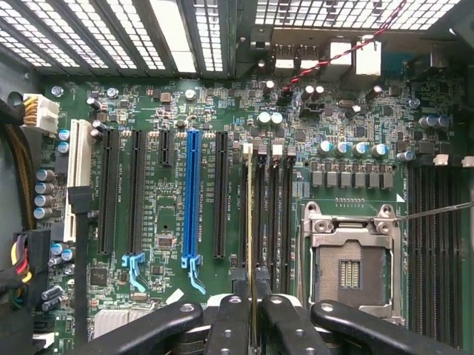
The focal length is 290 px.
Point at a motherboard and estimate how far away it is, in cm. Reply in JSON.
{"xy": [172, 154], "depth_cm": 21.3}
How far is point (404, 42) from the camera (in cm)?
19.8
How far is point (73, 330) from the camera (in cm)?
21.0
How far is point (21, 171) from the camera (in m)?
0.201
